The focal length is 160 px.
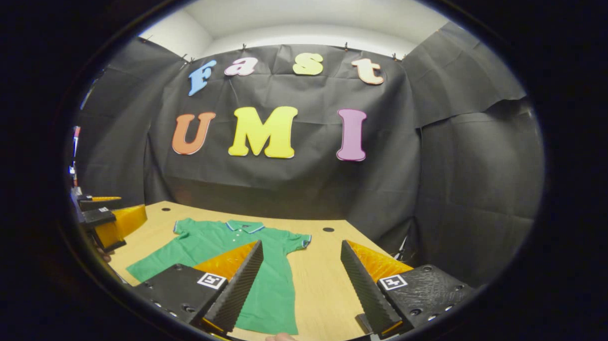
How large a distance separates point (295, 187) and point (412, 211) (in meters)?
0.69

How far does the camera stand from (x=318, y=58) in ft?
2.86

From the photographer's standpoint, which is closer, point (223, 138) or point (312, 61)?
point (223, 138)

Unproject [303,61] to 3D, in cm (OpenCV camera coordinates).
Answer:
(-0.7, -85.9, 86.3)

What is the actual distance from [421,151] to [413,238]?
0.57 m

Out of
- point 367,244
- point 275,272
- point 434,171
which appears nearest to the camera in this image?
point 275,272

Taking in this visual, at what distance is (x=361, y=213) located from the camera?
79.6cm

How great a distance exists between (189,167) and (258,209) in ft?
1.61

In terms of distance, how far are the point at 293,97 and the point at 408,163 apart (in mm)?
778

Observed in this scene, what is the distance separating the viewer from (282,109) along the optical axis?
2.667 ft

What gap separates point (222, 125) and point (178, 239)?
70.4 cm

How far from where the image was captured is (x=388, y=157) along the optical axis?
786 millimetres

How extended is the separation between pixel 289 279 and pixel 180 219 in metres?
0.61

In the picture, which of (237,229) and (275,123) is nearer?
(237,229)

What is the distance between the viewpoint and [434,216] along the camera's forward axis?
572mm

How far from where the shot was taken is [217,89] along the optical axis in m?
0.82

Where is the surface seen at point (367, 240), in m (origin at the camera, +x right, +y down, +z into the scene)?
(0.265, 0.328, 0.564)

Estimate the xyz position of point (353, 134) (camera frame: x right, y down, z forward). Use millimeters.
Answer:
(257, -212, 778)

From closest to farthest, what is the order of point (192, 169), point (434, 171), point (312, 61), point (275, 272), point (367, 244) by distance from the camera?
point (275, 272) < point (367, 244) < point (434, 171) < point (192, 169) < point (312, 61)

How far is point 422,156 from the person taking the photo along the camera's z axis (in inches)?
28.83

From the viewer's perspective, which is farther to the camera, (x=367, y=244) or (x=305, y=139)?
(x=305, y=139)

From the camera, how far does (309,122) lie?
0.81m

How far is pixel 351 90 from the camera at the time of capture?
33.15 inches
